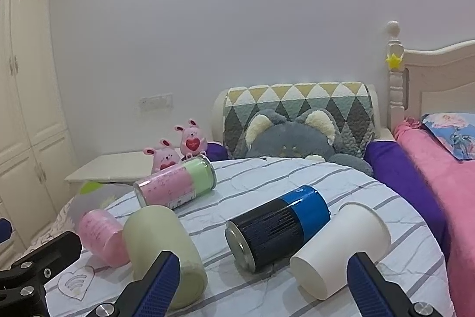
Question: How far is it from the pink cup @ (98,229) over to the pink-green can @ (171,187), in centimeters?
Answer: 14.0

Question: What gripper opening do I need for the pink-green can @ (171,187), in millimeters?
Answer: 64

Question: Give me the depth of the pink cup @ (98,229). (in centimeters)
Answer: 29.7

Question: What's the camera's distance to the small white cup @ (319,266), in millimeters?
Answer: 221

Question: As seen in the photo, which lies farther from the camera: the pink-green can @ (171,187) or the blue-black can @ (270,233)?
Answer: pink-green can

